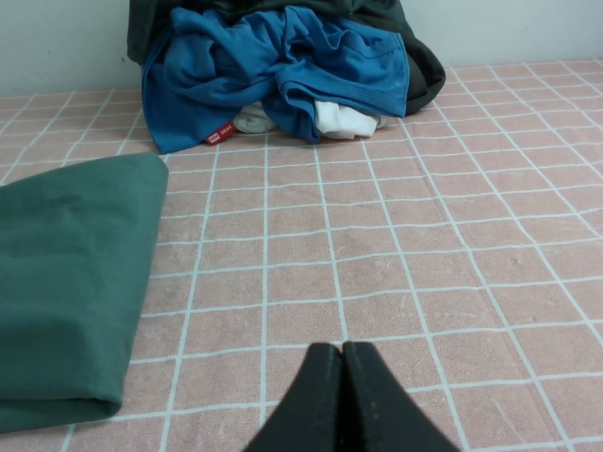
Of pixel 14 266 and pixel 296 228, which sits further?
pixel 296 228

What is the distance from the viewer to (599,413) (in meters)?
0.278

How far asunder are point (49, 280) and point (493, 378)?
24.9 centimetres

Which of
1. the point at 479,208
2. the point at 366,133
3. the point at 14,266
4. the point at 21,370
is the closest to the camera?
the point at 21,370

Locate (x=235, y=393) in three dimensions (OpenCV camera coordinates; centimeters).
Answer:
(-3.5, 9.0, 30.6)

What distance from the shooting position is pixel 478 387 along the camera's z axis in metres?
0.297

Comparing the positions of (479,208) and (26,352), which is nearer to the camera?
(26,352)

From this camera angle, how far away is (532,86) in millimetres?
691

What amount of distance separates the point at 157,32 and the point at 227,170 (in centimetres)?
16.7

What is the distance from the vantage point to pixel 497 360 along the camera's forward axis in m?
0.313

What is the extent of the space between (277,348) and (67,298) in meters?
0.118

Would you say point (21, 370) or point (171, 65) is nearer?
point (21, 370)

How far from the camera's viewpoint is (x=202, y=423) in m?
0.290

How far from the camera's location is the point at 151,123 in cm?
59.7

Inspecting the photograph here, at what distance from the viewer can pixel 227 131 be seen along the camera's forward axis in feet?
1.942

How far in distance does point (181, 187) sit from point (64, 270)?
0.196 metres

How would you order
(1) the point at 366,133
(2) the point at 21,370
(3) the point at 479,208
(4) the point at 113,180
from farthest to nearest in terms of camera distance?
(1) the point at 366,133, (3) the point at 479,208, (4) the point at 113,180, (2) the point at 21,370

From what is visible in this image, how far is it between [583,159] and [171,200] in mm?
372

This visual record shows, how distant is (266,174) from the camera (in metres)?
0.526

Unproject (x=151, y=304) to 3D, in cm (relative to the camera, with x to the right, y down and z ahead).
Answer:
(-9.7, 5.1, 37.4)

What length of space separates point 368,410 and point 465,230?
1.186ft

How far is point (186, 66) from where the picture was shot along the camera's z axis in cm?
55.6

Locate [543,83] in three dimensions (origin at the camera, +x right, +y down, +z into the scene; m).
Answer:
(0.298, -0.175, 0.698)
